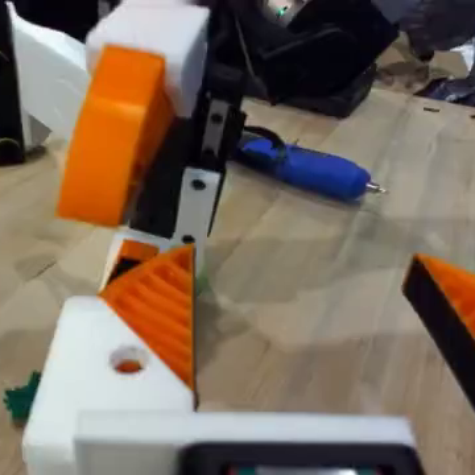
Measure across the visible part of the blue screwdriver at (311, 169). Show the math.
Real size ≈ 4.5 cm
Opposite edges: (304, 189), (318, 152)
Size in the image = sqrt((318 - 304)^2 + (189 - 152)^2) = 40 px
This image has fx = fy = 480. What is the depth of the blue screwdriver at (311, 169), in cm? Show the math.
Depth = focal length * real size / size in the image = 480 * 4.5 / 40 = 54.0 cm
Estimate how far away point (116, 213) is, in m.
0.15
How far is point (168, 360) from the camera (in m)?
0.13
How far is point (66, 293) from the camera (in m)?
0.41
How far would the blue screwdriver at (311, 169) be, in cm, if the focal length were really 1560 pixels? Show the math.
Depth = focal length * real size / size in the image = 1560 * 4.5 / 40 = 175.5 cm
